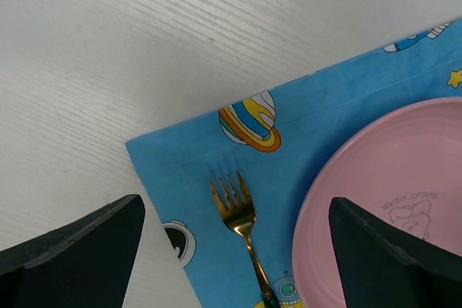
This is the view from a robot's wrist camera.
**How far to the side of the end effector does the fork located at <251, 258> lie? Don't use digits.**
right: seven millimetres

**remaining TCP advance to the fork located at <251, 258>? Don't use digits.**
thirty-one millimetres

